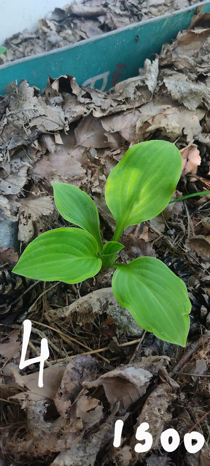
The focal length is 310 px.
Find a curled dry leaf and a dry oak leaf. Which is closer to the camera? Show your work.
Curled dry leaf: pixel (60, 401), depth ≈ 26.8 cm
Dry oak leaf: pixel (100, 307), depth ≈ 33.7 cm
Compare the depths: 26.8 < 33.7
Closer: curled dry leaf
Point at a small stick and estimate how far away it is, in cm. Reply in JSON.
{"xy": [96, 351], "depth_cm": 31.6}
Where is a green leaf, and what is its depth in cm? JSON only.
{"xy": [142, 183], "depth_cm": 31.4}
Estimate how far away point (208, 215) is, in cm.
40.9
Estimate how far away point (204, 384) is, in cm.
29.3
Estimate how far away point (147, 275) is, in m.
0.283
